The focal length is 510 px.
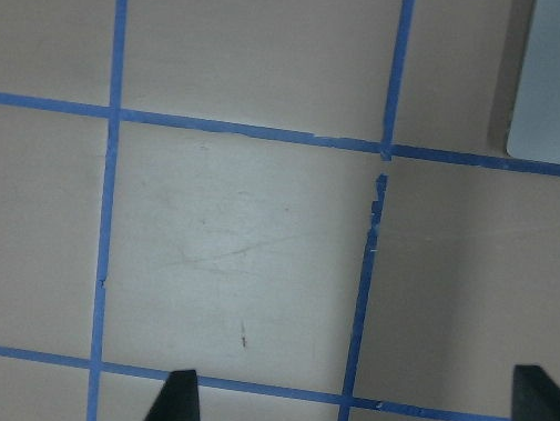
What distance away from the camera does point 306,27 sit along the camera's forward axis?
0.43 metres

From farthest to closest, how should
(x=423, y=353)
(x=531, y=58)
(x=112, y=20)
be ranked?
(x=423, y=353)
(x=112, y=20)
(x=531, y=58)

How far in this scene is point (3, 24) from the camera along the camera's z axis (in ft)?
1.49

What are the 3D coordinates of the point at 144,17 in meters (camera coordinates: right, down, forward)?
(-0.115, -0.164, 0.441)

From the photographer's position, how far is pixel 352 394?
19.21 inches

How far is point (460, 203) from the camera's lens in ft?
1.45

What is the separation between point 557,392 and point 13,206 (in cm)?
48.1

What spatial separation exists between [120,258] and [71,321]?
0.08 m

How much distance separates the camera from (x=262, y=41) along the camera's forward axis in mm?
434

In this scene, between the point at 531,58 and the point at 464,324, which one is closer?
the point at 531,58

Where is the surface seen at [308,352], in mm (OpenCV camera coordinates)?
(27, 133, 484)

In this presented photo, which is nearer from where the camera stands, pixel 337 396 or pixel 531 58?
pixel 531 58

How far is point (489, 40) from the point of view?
41.3 cm

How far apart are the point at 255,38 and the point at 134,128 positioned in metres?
0.13

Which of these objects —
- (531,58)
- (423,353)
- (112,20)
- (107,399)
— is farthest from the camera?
(107,399)

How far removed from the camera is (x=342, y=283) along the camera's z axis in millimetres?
468

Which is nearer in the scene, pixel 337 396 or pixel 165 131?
pixel 165 131

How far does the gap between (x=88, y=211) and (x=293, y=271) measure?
0.20 meters

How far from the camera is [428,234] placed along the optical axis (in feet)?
1.48

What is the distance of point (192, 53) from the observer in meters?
0.44

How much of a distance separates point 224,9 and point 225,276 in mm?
234

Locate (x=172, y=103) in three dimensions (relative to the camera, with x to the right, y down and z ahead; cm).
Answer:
(-9.4, -9.3, 45.3)

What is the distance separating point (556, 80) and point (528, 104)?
0.096ft
